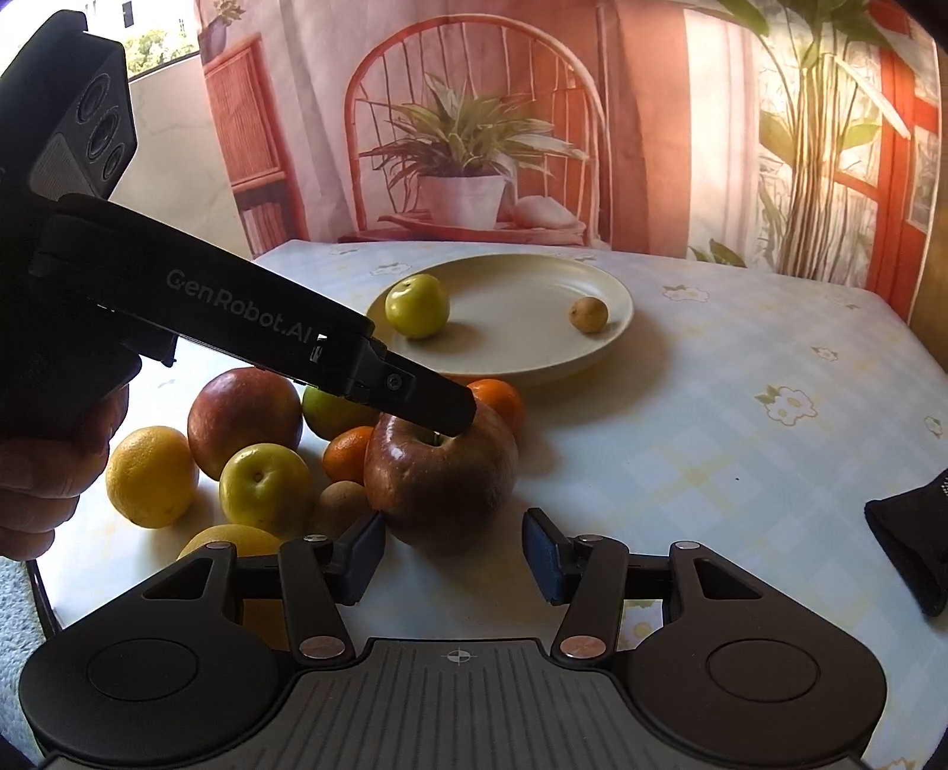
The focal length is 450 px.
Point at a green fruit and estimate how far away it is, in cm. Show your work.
Pixel: (416, 303)
Endpoints: (388, 322), (447, 293)
Span in the image = sqrt((447 - 388)^2 + (322 - 293)^2) = 66 px
Real span ≈ 4.6 cm
Distance = focal length * real span / span in the image = 450 * 4.6 / 66 = 31.4 cm
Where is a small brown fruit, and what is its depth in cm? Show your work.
Pixel: (587, 314)
Endpoints: (573, 304), (604, 325)
Span in the image = sqrt((604 - 573)^2 + (325 - 304)^2) = 37 px
Real span ≈ 2.6 cm
Distance = focal length * real span / span in the image = 450 * 2.6 / 37 = 31.6 cm
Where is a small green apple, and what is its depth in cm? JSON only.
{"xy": [268, 493], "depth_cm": 17.7}
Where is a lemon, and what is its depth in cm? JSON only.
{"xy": [153, 474], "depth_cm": 19.3}
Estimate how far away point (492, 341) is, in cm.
30.8
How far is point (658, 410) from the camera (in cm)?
23.7
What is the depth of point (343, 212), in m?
0.700
